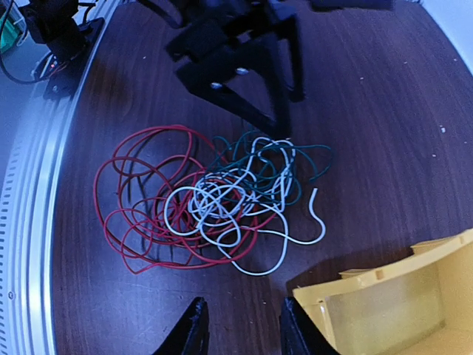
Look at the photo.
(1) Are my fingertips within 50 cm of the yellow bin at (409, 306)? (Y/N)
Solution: Y
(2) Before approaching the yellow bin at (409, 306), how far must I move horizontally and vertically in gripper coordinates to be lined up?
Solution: right: 17.7 cm and down: 11.8 cm
